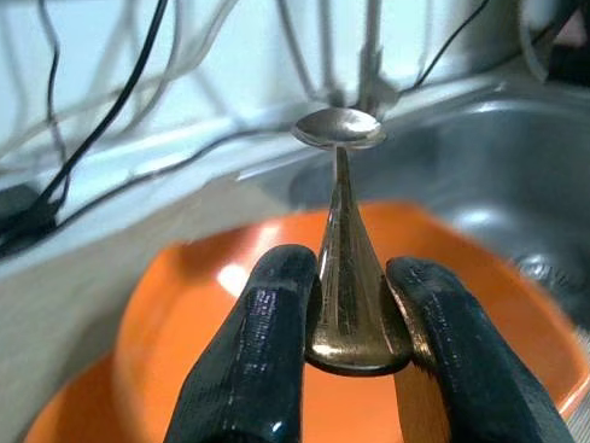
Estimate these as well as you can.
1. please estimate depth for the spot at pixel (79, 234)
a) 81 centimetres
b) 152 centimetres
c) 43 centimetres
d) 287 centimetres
c)
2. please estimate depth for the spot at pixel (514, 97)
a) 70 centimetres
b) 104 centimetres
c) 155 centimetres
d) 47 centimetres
a)
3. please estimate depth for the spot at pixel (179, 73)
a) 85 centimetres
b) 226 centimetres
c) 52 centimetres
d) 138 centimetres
c)
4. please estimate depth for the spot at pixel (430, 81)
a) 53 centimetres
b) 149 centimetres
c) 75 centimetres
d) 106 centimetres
c)
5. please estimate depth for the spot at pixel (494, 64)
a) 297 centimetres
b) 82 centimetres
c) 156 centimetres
b)
